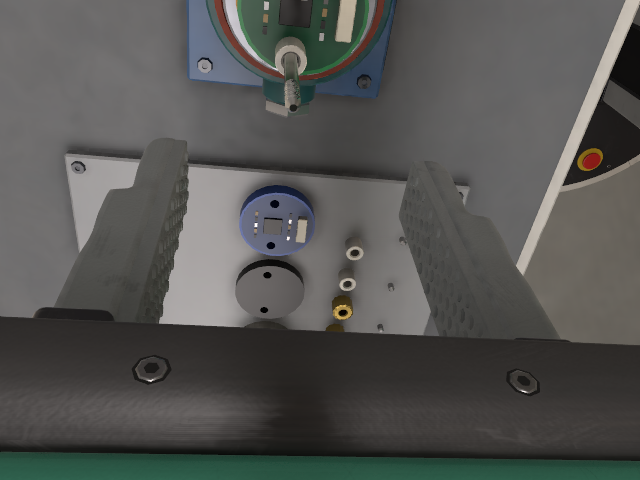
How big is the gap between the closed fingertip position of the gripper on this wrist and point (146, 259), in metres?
0.07

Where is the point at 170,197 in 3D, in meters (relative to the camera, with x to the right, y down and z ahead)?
(-0.035, -0.010, 0.129)

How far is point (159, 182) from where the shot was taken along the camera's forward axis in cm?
13.3

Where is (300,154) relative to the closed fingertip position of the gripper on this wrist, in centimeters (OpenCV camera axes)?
(-0.6, -3.7, 19.1)

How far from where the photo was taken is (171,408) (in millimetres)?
66

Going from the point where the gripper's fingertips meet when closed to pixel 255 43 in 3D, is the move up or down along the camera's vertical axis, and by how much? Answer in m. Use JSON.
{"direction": "up", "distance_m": 0.059}

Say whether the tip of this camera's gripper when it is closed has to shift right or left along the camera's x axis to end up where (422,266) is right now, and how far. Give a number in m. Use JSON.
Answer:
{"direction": "right", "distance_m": 0.033}

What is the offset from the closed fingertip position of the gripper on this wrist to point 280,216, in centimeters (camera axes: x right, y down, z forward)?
(-2.0, 0.3, 19.6)

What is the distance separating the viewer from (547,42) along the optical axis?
32.3 centimetres

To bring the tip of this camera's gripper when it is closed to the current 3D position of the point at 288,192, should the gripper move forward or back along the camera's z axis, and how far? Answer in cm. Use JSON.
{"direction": "forward", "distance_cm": 18.9}

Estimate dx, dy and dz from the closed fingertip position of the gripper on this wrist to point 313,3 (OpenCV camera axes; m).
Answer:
(0.004, -0.071, 0.044)

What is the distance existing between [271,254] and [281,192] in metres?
0.05

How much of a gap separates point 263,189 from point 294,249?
0.157 ft

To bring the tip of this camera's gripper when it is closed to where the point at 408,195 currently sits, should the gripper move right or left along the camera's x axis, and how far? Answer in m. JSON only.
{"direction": "right", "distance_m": 0.032}

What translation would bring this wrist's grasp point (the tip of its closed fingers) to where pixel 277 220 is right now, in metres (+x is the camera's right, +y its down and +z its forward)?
(-0.021, 0.005, 0.196)

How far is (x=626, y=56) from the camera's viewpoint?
89.0 centimetres

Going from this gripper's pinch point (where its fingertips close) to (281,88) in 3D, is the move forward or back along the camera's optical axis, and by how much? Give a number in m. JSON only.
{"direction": "forward", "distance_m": 0.092}

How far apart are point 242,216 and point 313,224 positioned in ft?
0.15

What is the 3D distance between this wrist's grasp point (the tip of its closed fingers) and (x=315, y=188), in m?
0.20

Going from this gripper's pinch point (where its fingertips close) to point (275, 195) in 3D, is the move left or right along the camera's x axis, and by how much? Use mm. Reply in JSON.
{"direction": "left", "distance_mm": 22}
